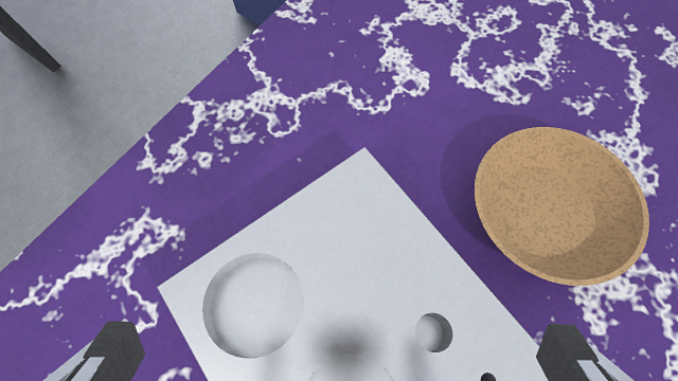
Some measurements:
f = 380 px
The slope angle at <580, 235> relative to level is 0 deg.
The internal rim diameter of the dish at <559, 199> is 93mm.
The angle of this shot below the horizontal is 68 deg.
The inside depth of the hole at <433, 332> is 21mm.
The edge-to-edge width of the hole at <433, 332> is 19mm.
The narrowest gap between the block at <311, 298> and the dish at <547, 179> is 21mm.
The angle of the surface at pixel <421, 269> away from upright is 90 deg.
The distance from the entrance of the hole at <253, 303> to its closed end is 13mm.
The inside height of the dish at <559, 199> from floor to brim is 18mm.
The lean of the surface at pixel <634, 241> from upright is 31 deg.
